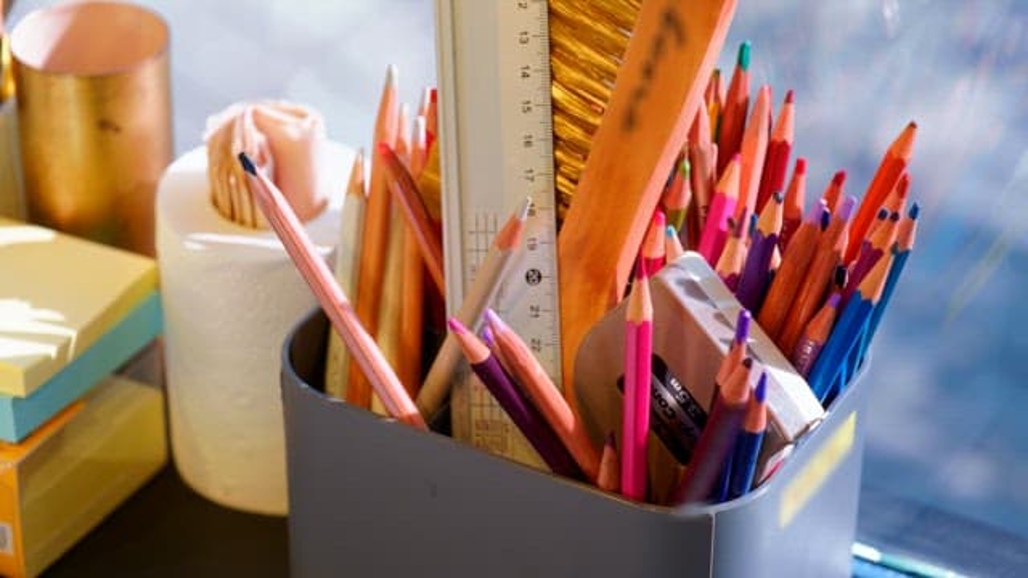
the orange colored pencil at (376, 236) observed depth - 0.792 m.
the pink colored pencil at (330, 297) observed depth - 0.753 m.
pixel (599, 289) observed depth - 0.751 m.
